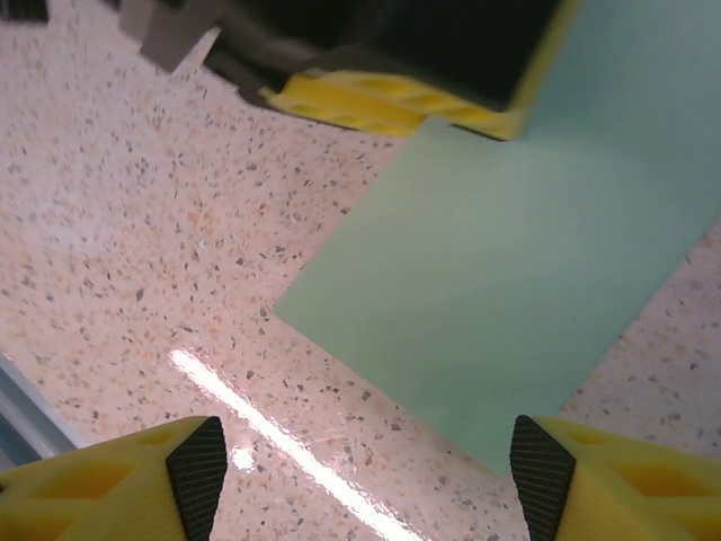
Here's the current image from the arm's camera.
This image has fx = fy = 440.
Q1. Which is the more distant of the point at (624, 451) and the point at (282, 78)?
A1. point at (282, 78)

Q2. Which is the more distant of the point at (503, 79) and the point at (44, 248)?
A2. point at (44, 248)

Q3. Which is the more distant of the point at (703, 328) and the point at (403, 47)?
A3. point at (703, 328)

